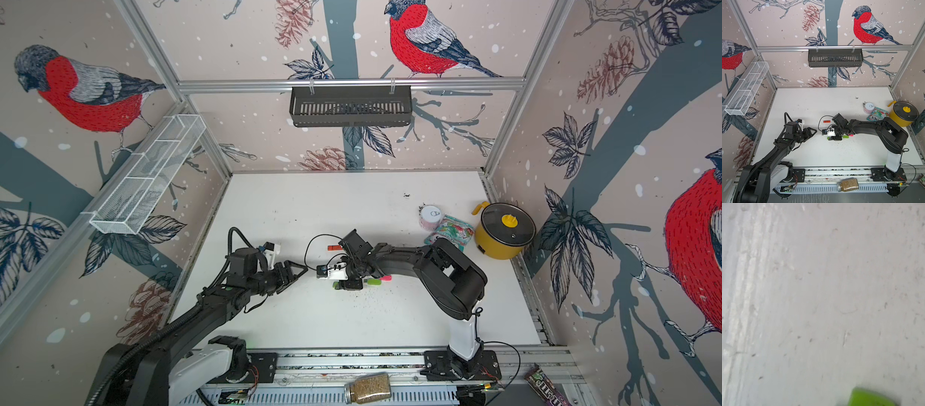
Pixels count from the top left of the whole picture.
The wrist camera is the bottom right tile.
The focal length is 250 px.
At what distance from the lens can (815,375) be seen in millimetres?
107

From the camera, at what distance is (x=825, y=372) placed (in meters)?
0.106

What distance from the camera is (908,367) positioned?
0.102 m

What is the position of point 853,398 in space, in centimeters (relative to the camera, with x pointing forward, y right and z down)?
(10.0, 1.3, 3.4)

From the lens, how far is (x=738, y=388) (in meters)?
0.110

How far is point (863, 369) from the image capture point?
0.342 ft

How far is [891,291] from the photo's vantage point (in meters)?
0.106

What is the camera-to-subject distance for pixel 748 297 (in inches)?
4.46

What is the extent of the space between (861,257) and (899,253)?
0.057 feet

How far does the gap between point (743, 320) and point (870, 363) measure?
0.179 ft

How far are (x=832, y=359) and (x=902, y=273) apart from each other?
0.046 m

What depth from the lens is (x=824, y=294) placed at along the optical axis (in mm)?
109

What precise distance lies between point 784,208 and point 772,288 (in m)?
0.034

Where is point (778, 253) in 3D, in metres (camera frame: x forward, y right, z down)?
(0.113, -0.018, -0.021)
